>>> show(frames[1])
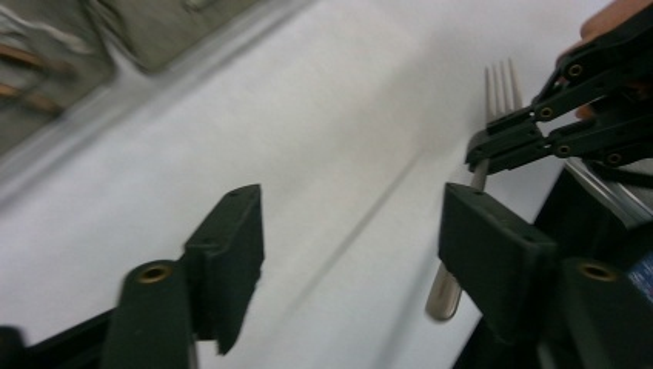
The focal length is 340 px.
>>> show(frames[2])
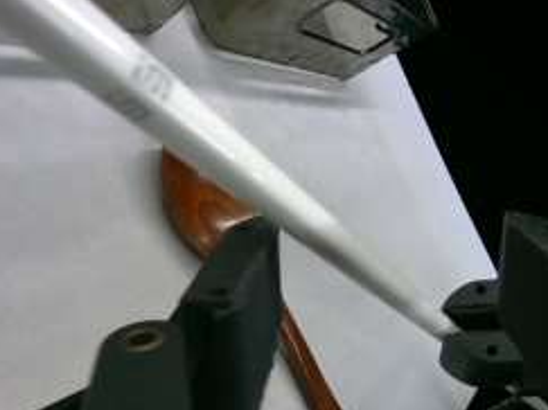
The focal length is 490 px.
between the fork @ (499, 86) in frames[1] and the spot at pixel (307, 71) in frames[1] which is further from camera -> Comparing how far the fork @ (499, 86) in frames[1] and the spot at pixel (307, 71) in frames[1] are from the camera, the farther is the fork @ (499, 86) in frames[1].
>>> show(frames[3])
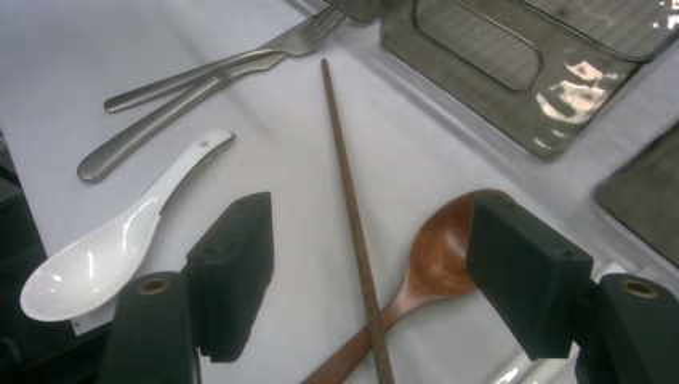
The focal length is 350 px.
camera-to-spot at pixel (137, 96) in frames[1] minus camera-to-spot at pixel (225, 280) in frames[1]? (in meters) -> Compared with the spot at pixel (225, 280) in frames[1], the spot at pixel (137, 96) in frames[1] is farther from the lens by 0.134 metres.
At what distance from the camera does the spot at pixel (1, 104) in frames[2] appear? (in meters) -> As far as I can tell, the spot at pixel (1, 104) in frames[2] is 0.167 metres from the camera.
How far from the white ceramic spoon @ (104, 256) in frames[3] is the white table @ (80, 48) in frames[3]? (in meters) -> Between the white table @ (80, 48) in frames[3] and the white ceramic spoon @ (104, 256) in frames[3], the distance is 0.195 metres.
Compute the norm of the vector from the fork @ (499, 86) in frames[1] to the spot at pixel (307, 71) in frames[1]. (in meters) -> The fork @ (499, 86) in frames[1] and the spot at pixel (307, 71) in frames[1] sit about 0.165 metres from each other.
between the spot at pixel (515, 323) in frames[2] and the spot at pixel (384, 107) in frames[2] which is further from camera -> Of the spot at pixel (515, 323) in frames[2] and the spot at pixel (384, 107) in frames[2], the one sitting further away is the spot at pixel (384, 107) in frames[2].
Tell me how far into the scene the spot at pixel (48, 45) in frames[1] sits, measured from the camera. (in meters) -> The estimated depth of the spot at pixel (48, 45) in frames[1] from the camera is 0.178 metres.
